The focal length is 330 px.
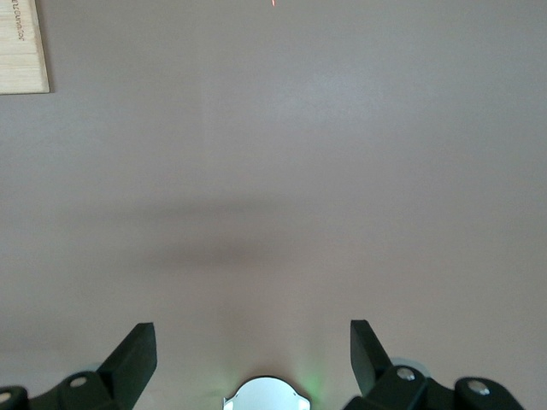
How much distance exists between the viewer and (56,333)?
2.309 ft

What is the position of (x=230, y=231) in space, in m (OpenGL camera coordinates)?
(-0.089, -0.050, -0.651)

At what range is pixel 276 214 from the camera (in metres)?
0.642

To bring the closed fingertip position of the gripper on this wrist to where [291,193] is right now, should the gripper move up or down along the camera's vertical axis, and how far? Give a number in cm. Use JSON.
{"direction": "up", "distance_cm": 8.4}

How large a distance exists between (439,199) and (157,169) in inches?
21.31

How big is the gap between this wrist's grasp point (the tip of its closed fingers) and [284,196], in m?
0.478

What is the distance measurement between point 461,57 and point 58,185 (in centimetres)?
78.6

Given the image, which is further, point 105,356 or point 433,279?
point 105,356

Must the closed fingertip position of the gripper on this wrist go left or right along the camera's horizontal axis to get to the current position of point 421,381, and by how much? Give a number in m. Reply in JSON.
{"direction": "right", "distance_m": 0.055}

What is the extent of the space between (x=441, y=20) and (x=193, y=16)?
16.94 inches

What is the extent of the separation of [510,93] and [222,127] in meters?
0.524

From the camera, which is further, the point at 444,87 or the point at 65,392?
the point at 444,87

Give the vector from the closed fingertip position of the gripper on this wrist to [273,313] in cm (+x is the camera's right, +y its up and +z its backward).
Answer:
(0.5, -16.3, -52.1)

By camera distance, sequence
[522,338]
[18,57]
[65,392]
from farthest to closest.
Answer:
[522,338], [18,57], [65,392]

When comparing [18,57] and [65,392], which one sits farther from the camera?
[18,57]

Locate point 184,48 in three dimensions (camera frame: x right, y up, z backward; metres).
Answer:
(-0.162, 0.281, -0.584)

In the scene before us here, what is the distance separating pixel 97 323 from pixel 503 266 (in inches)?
33.23

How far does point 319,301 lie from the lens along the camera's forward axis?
2.221 feet

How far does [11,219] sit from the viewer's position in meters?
0.653

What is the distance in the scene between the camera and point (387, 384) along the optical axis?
100 millimetres

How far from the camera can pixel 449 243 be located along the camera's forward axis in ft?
2.123

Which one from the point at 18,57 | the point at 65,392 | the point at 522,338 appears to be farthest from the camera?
the point at 522,338

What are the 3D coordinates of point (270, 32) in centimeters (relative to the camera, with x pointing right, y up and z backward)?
(-0.9, 30.4, -57.6)

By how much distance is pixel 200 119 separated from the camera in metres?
0.608

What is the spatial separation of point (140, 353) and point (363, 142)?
1.821ft

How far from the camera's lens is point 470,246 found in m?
0.647

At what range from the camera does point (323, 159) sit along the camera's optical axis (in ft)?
2.030
